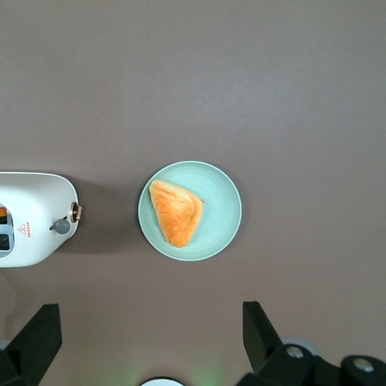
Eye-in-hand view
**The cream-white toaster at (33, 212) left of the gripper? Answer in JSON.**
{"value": true}

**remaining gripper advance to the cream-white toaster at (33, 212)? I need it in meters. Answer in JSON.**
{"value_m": 0.303}

